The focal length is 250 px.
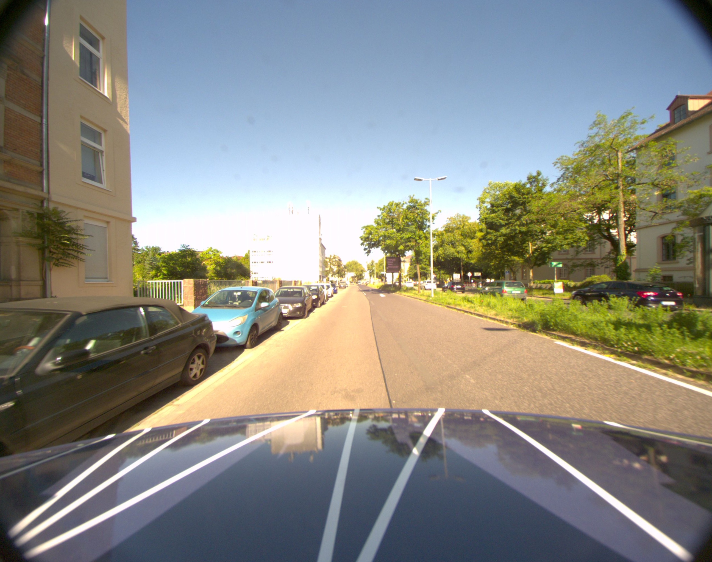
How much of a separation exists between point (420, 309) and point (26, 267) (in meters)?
15.0

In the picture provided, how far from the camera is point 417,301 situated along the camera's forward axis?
1830cm

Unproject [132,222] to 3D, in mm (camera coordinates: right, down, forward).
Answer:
(-9870, -2708, 10986)

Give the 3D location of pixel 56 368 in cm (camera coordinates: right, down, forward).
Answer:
(-274, 78, 228)

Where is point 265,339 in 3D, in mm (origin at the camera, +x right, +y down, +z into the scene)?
(-2825, 1717, 7697)

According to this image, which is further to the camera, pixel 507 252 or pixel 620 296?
pixel 507 252

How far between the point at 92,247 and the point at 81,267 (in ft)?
3.21

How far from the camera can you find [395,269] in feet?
136

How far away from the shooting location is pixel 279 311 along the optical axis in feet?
27.7

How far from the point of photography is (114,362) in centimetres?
269

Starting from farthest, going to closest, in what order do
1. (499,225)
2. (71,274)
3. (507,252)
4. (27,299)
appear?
1. (507,252)
2. (499,225)
3. (71,274)
4. (27,299)

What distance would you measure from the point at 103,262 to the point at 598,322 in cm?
1731

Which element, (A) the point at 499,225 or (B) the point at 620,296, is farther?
(A) the point at 499,225

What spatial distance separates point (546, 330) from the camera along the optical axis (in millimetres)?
6405

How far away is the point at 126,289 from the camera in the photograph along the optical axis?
10.8m

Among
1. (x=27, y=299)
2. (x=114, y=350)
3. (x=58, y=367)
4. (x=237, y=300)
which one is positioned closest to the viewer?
(x=58, y=367)

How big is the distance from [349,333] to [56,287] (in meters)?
9.92

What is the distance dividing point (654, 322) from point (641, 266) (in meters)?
25.8

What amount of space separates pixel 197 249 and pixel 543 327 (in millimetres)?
37033

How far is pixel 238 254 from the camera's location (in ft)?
115

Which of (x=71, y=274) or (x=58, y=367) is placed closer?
(x=58, y=367)

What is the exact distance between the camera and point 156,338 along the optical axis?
131 inches

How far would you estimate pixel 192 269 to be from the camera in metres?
31.9
